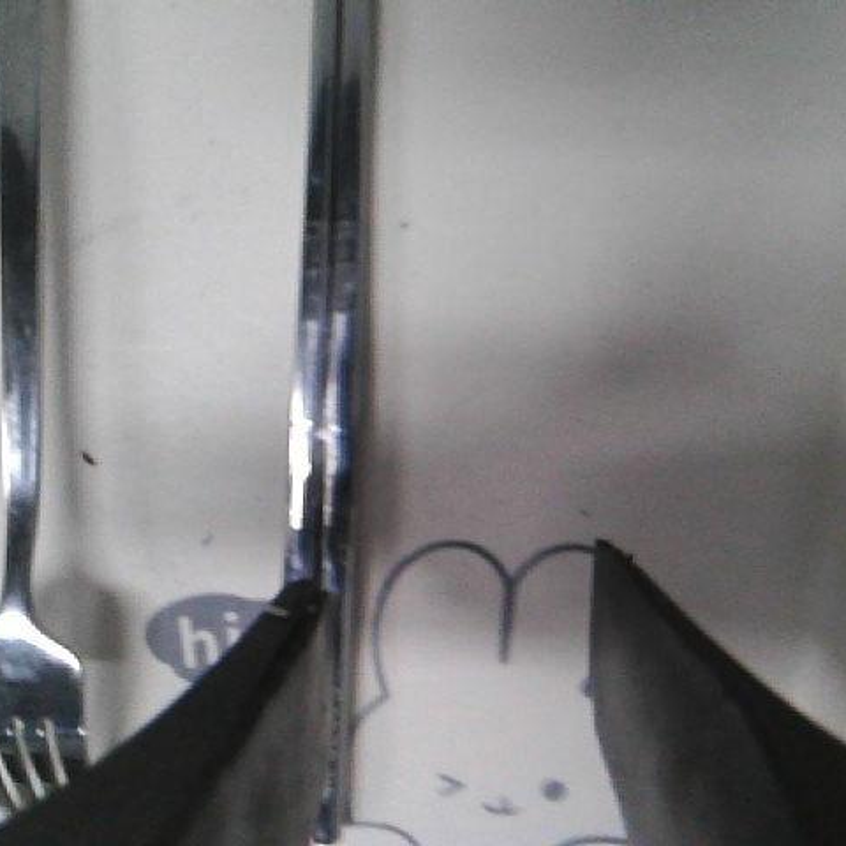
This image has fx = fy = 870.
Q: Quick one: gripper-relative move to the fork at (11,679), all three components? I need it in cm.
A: 7.7 to the left, then 2.4 down, then 2.3 forward
